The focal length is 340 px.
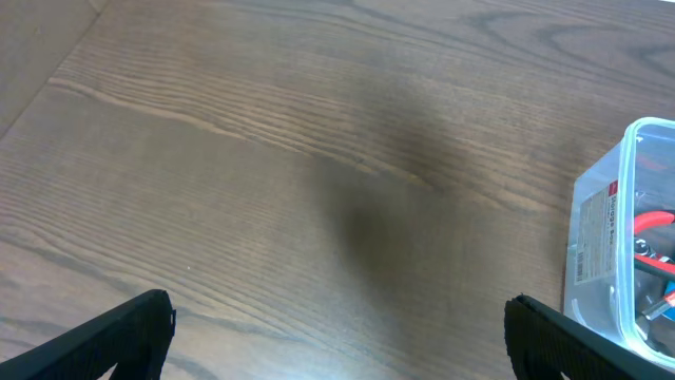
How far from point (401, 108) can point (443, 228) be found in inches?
5.97

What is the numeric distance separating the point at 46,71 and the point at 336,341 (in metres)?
0.505

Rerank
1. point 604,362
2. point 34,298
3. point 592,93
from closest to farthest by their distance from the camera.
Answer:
point 604,362 → point 34,298 → point 592,93

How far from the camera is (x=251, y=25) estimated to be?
47.1 cm

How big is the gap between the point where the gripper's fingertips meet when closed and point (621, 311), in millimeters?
236

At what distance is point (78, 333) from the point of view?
6.8 centimetres

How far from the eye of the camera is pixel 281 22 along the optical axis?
1.543 feet

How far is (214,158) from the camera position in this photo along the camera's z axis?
0.391m

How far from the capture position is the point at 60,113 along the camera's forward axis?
1.399 ft

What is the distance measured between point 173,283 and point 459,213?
29.7 centimetres

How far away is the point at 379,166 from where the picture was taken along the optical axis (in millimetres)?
378

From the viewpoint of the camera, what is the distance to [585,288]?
0.282m

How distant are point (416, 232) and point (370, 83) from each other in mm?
194

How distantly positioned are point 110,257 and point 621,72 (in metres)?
0.621

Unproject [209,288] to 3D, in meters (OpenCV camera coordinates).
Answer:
(-0.128, 0.096, 0.335)

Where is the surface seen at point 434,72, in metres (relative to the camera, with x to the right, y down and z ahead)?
(0.117, -0.147, 0.425)

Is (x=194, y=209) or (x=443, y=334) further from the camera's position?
(x=194, y=209)

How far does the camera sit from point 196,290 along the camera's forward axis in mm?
335

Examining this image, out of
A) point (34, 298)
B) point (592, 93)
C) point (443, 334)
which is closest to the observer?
point (443, 334)

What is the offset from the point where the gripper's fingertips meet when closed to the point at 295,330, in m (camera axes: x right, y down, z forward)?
(-0.040, 0.096, 0.222)

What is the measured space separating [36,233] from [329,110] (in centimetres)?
34.9

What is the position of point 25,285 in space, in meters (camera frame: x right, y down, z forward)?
(-0.319, 0.096, 0.345)

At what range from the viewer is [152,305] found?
3.41 inches

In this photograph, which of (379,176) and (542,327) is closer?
(542,327)

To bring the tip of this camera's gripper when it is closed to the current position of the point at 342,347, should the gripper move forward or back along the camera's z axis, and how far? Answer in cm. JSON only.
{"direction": "forward", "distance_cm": 21.4}

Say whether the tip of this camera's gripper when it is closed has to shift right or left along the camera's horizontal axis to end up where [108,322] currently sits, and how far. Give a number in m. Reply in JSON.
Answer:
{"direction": "left", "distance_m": 0.049}

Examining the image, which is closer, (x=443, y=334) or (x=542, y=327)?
(x=542, y=327)
